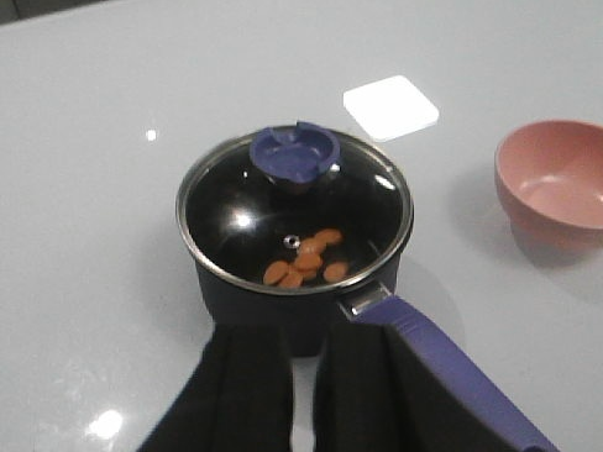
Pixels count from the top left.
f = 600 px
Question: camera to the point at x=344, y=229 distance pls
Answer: ~42.9cm

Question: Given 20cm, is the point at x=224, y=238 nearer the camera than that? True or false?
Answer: false

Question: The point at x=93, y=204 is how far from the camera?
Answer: ~57.6cm

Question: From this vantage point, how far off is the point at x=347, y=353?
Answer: ~10.4cm

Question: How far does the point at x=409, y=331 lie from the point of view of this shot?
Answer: ~36.2cm

